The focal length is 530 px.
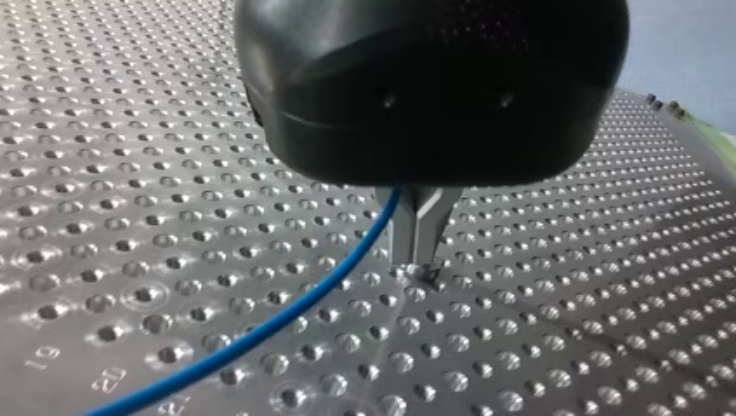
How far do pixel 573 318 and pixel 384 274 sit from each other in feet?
0.289

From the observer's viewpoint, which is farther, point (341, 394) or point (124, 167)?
point (124, 167)

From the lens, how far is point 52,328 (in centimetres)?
16.0

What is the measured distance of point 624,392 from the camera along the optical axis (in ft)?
0.672

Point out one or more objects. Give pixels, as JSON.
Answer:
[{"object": "blue cable", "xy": [261, 326]}]

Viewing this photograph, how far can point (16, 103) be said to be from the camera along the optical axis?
0.264 m

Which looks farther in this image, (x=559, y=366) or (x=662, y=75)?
(x=662, y=75)

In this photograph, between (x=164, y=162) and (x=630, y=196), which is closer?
(x=164, y=162)

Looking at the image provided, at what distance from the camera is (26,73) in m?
0.293

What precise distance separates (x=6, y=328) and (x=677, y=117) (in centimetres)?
71.3

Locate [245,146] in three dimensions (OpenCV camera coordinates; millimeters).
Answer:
(-70, -43, 289)

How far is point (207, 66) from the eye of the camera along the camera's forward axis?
37.3cm

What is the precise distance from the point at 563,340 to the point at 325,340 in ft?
0.338

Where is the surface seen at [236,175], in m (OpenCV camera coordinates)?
(-0.068, -0.024, 0.262)

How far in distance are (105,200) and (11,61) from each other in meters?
0.149

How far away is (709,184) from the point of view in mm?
455

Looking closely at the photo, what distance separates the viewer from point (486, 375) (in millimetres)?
193

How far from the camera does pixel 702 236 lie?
356 millimetres
